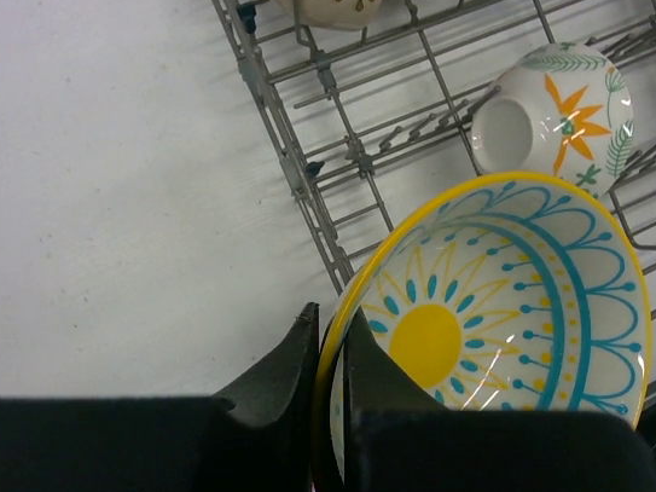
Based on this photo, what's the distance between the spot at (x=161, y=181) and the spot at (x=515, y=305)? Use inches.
12.6 in
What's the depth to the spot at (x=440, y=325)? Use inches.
6.6 in
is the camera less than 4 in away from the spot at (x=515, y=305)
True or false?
false
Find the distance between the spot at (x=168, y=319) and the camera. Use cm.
40.0 cm
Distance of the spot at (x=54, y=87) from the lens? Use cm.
39.2 cm
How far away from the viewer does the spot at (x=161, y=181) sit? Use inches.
15.7 in
